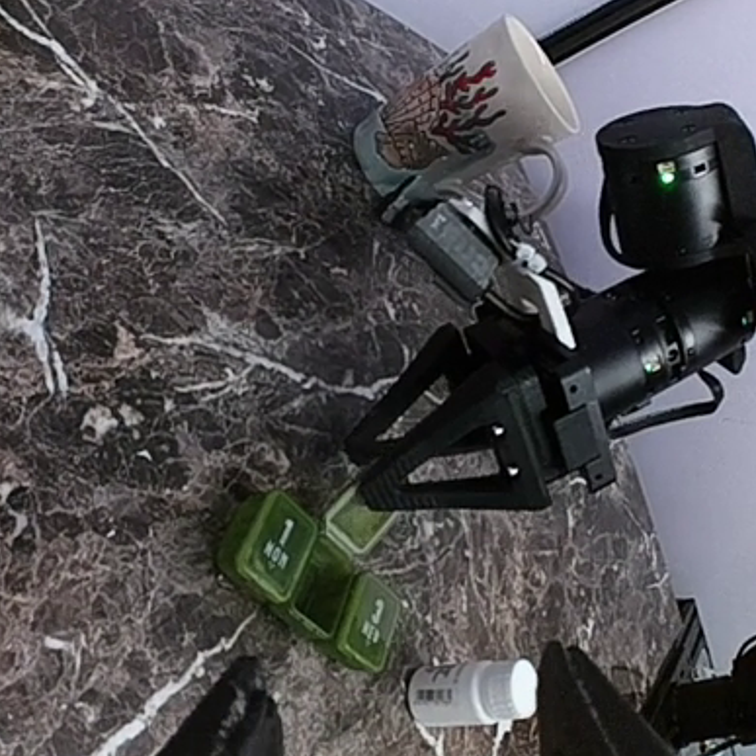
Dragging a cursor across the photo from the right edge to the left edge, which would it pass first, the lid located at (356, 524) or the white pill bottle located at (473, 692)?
the white pill bottle
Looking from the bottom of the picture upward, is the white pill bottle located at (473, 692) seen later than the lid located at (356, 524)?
no
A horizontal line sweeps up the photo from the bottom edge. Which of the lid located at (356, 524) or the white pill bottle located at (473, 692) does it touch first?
the white pill bottle
